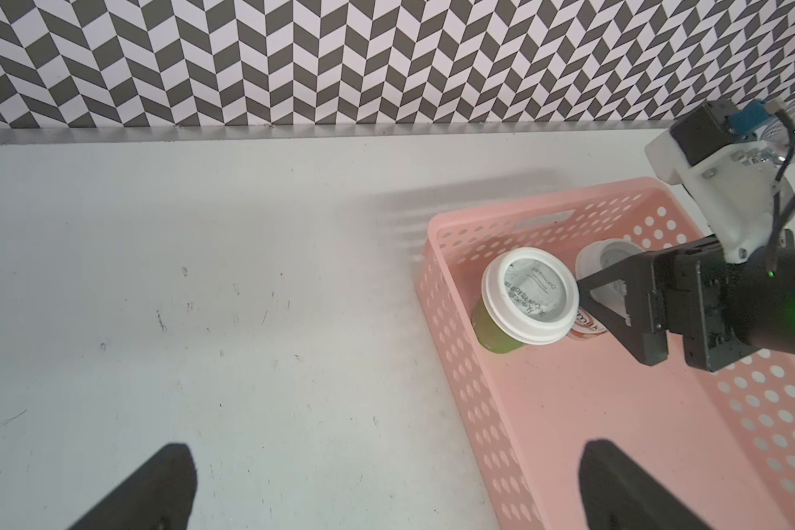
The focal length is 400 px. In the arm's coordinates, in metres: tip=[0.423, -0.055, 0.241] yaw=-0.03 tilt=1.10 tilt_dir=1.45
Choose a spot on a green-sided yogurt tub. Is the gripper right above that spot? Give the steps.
Green-sided yogurt tub: at (530, 301)
Spot straight below the gripper: (307, 502)
Error right in the picture ≈ 0.156 m
Error up in the picture ≈ 0.118 m
Picture right, in the arm's axes = (cos(yaw), sin(yaw)) = (cos(-0.03), sin(-0.03)) = (1.000, -0.030)
Picture up, in the arm's axes = (-sin(yaw), cos(yaw)) = (0.030, 1.000)
Move = error right × picture right + error up × picture up = 0.156 × (1.000, -0.030) + 0.118 × (0.030, 1.000) = (0.160, 0.113) m
Target = tip + move = (0.423, -0.055) + (0.160, 0.113) = (0.583, 0.058) m
Length of the move = √(0.160² + 0.113²) = 0.196 m
Lined up (within 0.02 m)? 0.196 ≥ 0.02, so no
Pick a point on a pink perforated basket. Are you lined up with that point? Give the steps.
Pink perforated basket: at (455, 336)
Spot straight below the gripper: (307, 502)
Error right in the picture ≈ 0.101 m
Error up in the picture ≈ 0.097 m
Picture right, in the arm's axes = (cos(yaw), sin(yaw)) = (cos(-0.03), sin(-0.03)) = (1.000, -0.030)
Picture up, in the arm's axes = (-sin(yaw), cos(yaw)) = (0.030, 1.000)
Move = error right × picture right + error up × picture up = 0.101 × (1.000, -0.030) + 0.097 × (0.030, 1.000) = (0.104, 0.094) m
Target = tip + move = (0.423, -0.055) + (0.104, 0.094) = (0.527, 0.039) m
Length of the move = √(0.104² + 0.094²) = 0.140 m
Lined up (within 0.02 m)? 0.140 ≥ 0.02, so no
